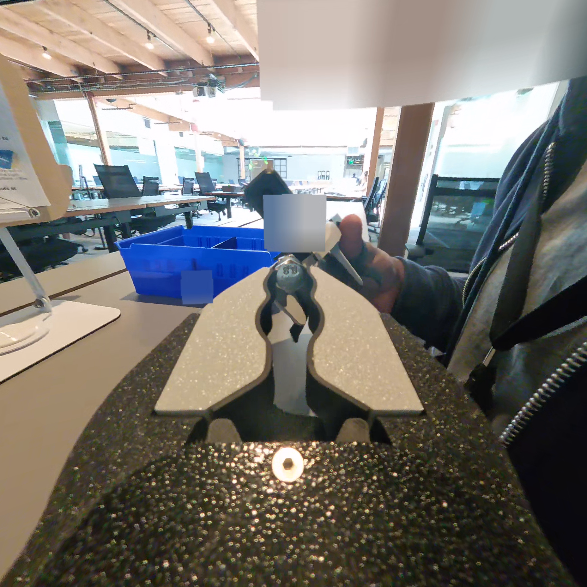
quick check: the blue divided bin at pixel x=197, y=255 or the spot at pixel x=136, y=219 closer to cam?
=> the blue divided bin at pixel x=197, y=255
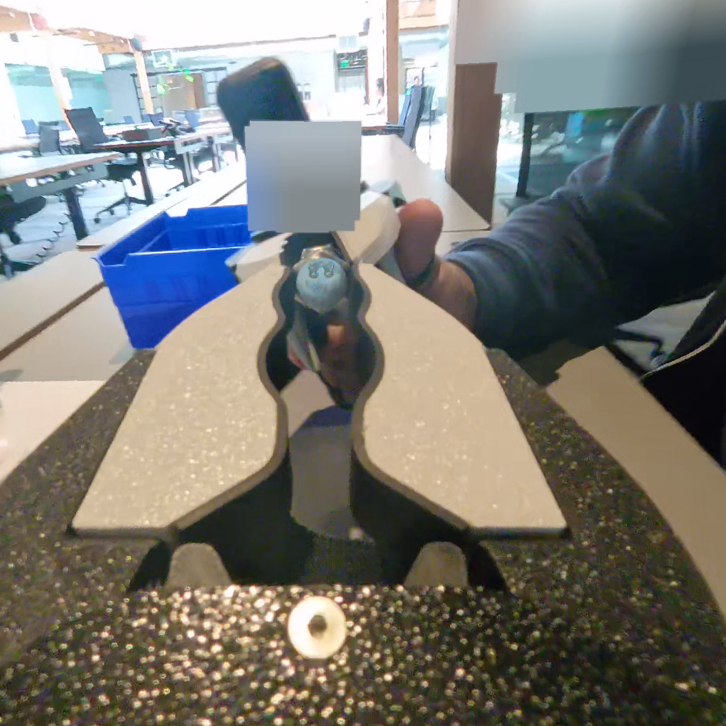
quick check: the pale table at pixel x=37, y=309 or the blue plastic bin at pixel x=170, y=279 closer to cam?
=> the blue plastic bin
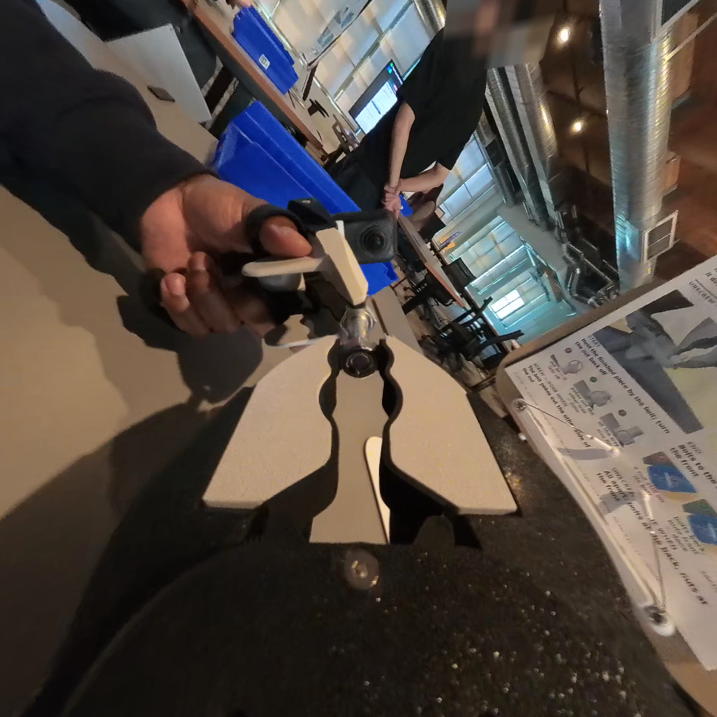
quick check: the spot at pixel x=482, y=486 or the hexagonal nut at pixel x=359, y=362 closer to cam?
=> the spot at pixel x=482, y=486
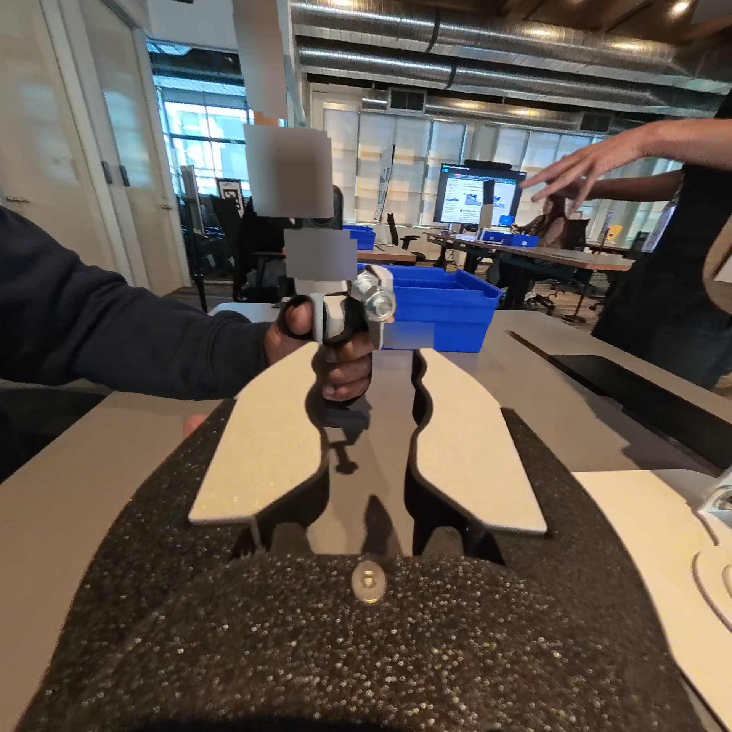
quick check: the silver nut at pixel x=370, y=305 or the blue bin at pixel x=435, y=300 closer to cam?
=> the silver nut
